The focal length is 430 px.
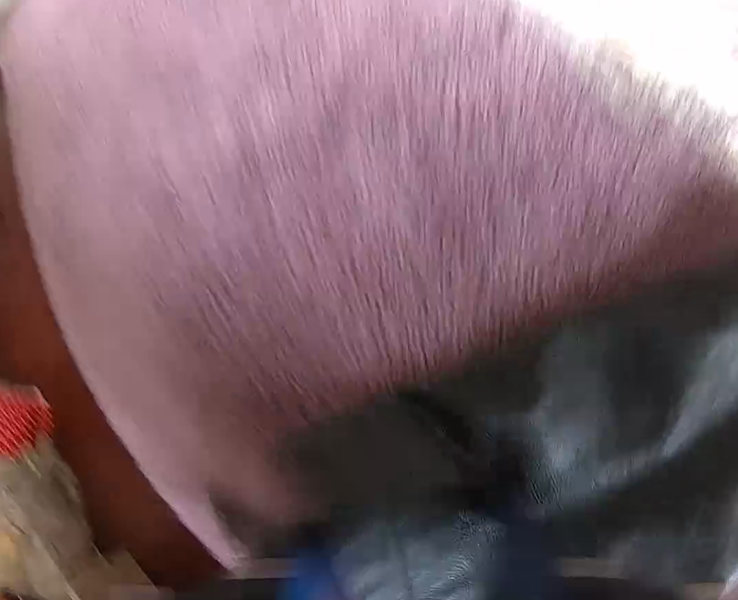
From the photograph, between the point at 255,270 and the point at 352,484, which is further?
the point at 255,270

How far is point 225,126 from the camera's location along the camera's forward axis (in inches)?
5.36

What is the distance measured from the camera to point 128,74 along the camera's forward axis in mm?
150

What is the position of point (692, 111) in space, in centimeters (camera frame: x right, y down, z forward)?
(12.7, -8.7, 12.6)

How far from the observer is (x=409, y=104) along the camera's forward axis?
0.432 ft

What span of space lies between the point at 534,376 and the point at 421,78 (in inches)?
4.17

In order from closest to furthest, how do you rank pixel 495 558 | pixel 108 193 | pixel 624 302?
pixel 495 558, pixel 624 302, pixel 108 193

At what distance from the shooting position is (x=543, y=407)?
0.095m

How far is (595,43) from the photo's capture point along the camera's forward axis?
13.5cm

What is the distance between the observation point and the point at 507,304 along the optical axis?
0.116 m

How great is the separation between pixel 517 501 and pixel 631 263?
0.267ft

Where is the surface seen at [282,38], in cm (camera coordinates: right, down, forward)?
(-3.7, -10.5, 14.4)

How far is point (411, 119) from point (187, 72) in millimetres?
96

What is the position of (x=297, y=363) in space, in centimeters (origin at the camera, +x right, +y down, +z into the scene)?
(-2.0, 1.7, 11.8)

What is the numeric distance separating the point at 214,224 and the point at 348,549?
4.05 inches

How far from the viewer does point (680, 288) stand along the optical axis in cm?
10.7

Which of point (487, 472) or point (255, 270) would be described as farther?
point (255, 270)

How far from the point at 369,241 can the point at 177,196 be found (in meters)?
0.069

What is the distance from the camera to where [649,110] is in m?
0.127

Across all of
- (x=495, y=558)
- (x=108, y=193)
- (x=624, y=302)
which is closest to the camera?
(x=495, y=558)

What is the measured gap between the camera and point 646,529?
0.284 feet

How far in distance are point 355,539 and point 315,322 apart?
5.9cm
